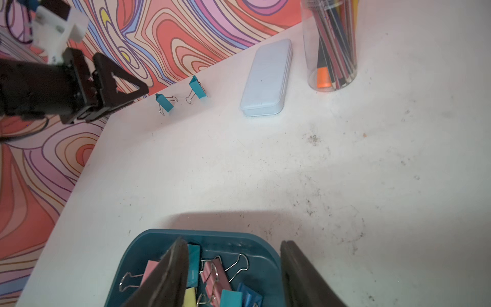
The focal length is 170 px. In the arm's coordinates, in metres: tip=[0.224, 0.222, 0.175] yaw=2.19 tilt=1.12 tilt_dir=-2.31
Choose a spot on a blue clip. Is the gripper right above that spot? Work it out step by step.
Blue clip: at (248, 296)
Going straight down, the gripper lands at: (289, 269)
Error right in the picture ≈ -0.054 m
Error up in the picture ≈ -0.028 m
Picture right, in the arm's axes = (cos(yaw), sin(yaw)) = (cos(2.19), sin(2.19)) = (-0.580, 0.814)
Picture up, in the arm's axes = (-sin(yaw), cos(yaw)) = (-0.814, -0.580)
Move = error right × picture right + error up × picture up = -0.054 × (-0.580, 0.814) + (-0.028) × (-0.814, -0.580) = (0.054, -0.028) m
Goal = tip + move = (0.224, 0.222) + (0.054, -0.028) = (0.278, 0.194) m
Distance to move = √(0.054² + (-0.028)²) = 0.061 m
Lined up (within 0.02 m)? 0.061 ≥ 0.02, so no
